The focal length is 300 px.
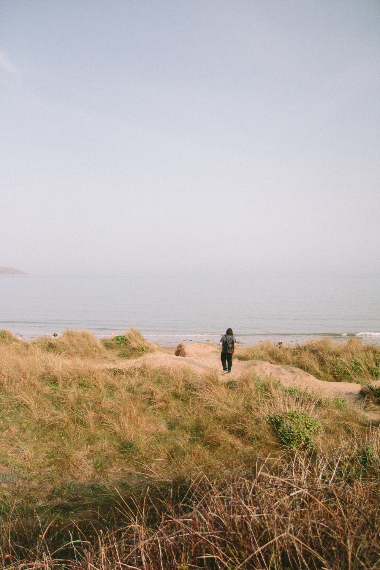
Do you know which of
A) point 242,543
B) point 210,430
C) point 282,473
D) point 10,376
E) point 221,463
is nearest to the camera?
point 242,543

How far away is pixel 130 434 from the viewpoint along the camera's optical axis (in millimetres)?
5367

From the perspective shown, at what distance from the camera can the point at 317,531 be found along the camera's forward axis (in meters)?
2.15

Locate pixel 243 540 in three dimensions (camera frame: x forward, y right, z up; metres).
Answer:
(2.20, 0.39, -1.88)

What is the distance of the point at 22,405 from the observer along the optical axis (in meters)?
6.81

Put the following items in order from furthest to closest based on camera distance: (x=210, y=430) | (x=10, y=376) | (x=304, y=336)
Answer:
(x=304, y=336) → (x=10, y=376) → (x=210, y=430)

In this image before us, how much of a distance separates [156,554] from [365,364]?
1147 centimetres

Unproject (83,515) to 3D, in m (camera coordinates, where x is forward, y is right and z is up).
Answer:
(3.48, -1.24, -2.68)

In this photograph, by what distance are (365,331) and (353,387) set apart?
2331 centimetres

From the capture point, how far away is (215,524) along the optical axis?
2.45m

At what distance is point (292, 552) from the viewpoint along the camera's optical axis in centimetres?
213

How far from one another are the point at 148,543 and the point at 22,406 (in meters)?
5.62

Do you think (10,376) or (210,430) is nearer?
(210,430)

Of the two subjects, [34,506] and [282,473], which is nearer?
[282,473]

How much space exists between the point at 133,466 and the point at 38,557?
2.17m

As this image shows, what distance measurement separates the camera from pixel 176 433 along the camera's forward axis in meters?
5.61

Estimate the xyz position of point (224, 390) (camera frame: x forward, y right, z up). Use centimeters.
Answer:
(765, 87, -269)

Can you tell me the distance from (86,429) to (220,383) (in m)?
4.09

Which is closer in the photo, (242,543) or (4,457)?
(242,543)

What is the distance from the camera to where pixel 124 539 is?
2.41 meters

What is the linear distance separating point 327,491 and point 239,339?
25026 mm

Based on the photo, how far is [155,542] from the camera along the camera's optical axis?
2441 millimetres

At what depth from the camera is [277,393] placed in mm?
6703
